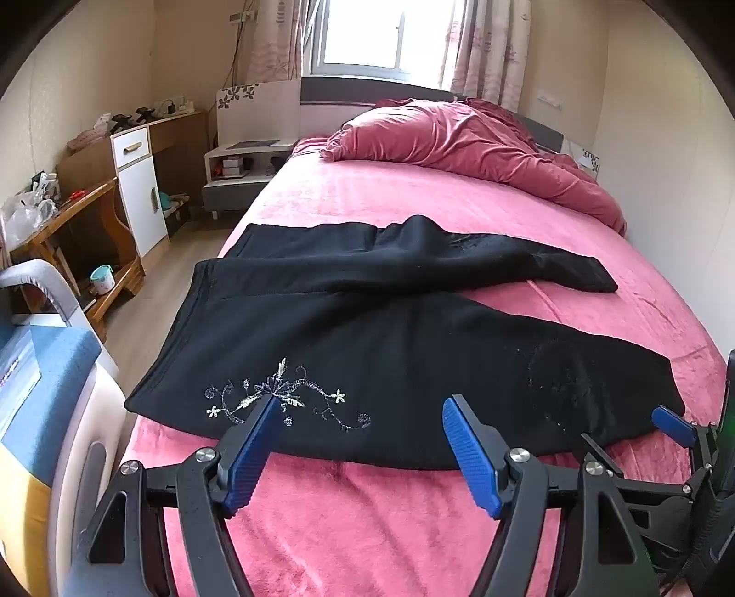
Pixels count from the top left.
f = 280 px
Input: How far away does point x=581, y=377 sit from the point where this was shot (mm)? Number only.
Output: 283
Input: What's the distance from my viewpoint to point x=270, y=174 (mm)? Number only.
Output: 1463
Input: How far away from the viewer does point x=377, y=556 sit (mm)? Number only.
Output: 165
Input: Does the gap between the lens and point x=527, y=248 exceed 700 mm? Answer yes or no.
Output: no
